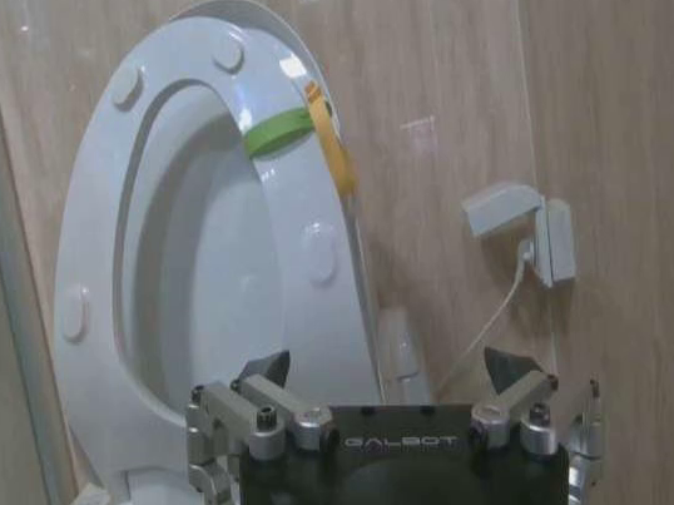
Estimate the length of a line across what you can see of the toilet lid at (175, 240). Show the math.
Real size ≈ 34.2 cm
Edge pixels: (58, 260), (342, 212)
Size in the image = √((342 - 58)² + (260 - 212)²) = 288 px
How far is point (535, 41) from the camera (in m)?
0.713
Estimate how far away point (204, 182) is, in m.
0.560
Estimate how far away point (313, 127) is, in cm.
45.0
